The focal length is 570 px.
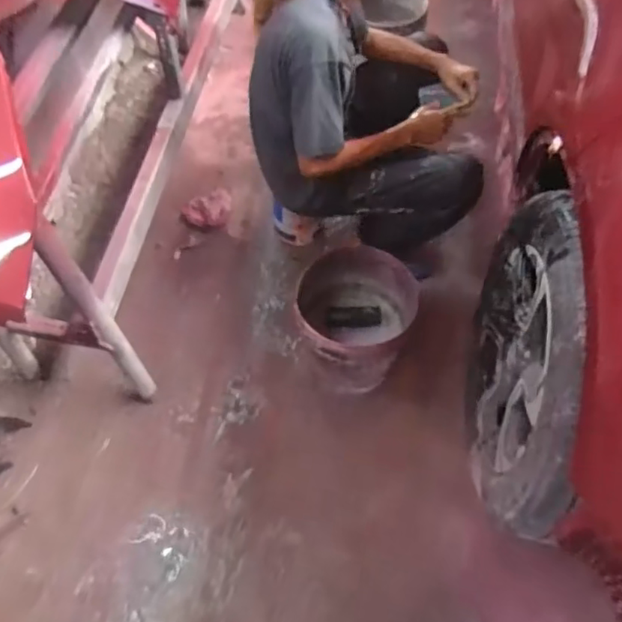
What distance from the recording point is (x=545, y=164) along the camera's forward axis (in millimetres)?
1292

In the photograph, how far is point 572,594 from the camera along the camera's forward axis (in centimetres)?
128.7

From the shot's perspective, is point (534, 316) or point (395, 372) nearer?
point (534, 316)

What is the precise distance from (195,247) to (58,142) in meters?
0.797

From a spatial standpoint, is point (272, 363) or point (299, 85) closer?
point (299, 85)

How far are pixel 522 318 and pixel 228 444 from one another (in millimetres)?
789

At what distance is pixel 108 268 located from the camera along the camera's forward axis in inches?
52.65

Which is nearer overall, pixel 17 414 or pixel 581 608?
pixel 581 608

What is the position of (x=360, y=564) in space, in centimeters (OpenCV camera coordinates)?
(11.1, 57.1, 128.8)

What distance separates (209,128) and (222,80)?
0.196 meters

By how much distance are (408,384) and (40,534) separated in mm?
979

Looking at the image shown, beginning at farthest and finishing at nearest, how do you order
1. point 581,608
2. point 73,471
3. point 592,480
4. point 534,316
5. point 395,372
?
point 395,372, point 73,471, point 581,608, point 534,316, point 592,480

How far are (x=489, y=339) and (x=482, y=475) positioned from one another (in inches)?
12.38

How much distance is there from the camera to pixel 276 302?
160.3 cm

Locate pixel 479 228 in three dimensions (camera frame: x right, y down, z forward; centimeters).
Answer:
(50.4, -24.7, 170.6)

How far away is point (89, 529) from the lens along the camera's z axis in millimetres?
1365

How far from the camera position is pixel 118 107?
208.6 centimetres

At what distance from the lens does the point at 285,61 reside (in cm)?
118.4

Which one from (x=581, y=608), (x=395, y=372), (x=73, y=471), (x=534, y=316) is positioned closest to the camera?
(x=534, y=316)

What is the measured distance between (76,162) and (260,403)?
3.331 feet

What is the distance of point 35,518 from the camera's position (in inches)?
53.43

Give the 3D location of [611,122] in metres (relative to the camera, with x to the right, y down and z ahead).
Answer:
(0.425, -0.267, 0.810)

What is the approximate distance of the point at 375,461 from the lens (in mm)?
1462
